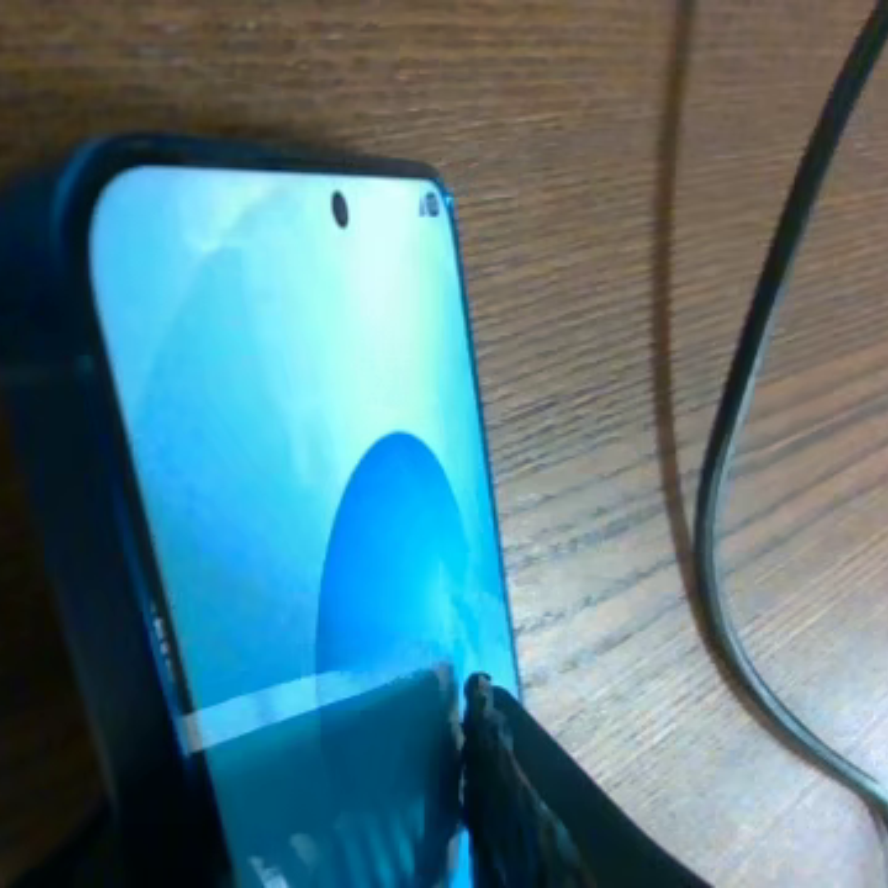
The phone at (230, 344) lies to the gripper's left.
